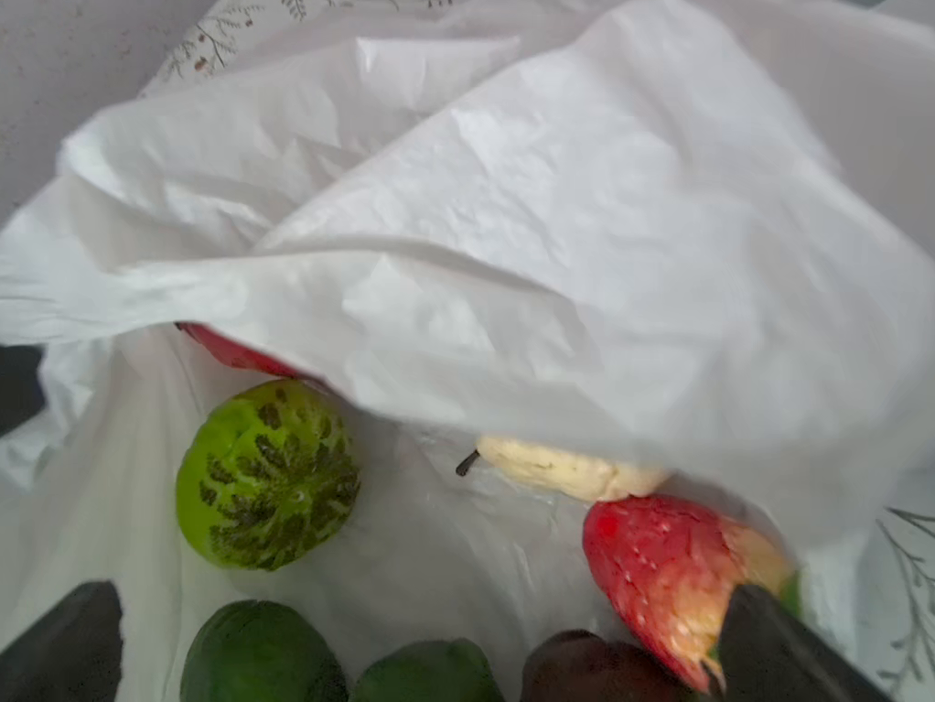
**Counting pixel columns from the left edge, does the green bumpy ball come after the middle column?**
No.

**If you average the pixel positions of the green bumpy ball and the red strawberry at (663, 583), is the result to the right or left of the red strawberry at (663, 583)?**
Left.

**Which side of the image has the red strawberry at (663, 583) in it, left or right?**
Right.

